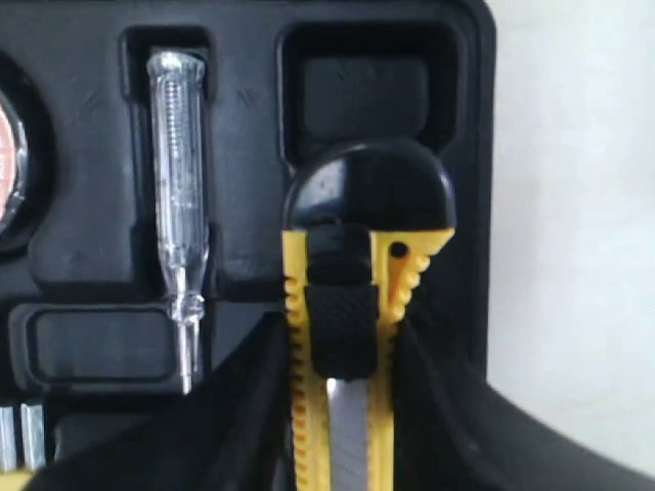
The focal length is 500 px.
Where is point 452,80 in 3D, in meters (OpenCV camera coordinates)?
(0.033, -0.038, 0.133)

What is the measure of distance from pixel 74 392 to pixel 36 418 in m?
0.013

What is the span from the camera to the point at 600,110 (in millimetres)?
154

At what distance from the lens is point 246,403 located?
76 millimetres

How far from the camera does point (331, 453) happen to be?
11.9cm

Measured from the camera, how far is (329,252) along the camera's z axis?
0.341 feet

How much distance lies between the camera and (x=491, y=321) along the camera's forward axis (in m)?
0.162

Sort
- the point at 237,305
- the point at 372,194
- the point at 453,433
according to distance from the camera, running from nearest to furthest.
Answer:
1. the point at 453,433
2. the point at 372,194
3. the point at 237,305

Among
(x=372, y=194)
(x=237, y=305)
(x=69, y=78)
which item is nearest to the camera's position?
(x=372, y=194)

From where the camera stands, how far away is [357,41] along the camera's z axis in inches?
5.34

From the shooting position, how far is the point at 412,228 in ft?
0.343

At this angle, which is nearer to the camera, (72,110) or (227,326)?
(72,110)

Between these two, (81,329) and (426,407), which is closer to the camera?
(426,407)

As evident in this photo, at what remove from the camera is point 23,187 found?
12.8 cm

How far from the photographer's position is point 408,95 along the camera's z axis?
145 millimetres

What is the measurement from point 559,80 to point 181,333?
0.133 meters

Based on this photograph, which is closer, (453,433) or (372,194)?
(453,433)

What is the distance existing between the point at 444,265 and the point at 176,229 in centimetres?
7.3

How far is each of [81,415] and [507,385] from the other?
131 millimetres

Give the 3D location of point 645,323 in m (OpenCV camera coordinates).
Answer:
(0.101, 0.031, 0.162)

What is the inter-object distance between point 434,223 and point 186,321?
0.076 meters

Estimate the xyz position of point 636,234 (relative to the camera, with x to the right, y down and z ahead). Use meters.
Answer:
(0.096, 0.003, 0.158)

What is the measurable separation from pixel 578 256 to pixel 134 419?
143 mm
